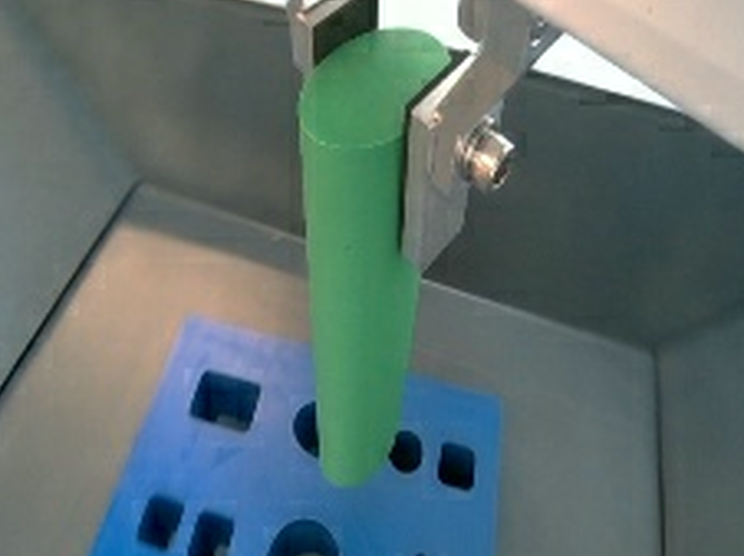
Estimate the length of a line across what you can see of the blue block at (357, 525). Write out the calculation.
Real size: about 23.4 cm
Opposite edges: (105, 514), (496, 532)
Apparent size = sqrt((496 - 105)^2 + (532 - 514)^2) = 391 px
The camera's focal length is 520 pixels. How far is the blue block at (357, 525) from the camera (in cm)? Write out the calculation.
Depth = focal length * real size / apparent size = 520 * 23.4 / 391 = 31.1 cm
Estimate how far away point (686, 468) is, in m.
0.36
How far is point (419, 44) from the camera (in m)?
0.14
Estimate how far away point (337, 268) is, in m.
0.15
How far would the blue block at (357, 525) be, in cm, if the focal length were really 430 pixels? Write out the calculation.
Depth = focal length * real size / apparent size = 430 * 23.4 / 391 = 25.7 cm
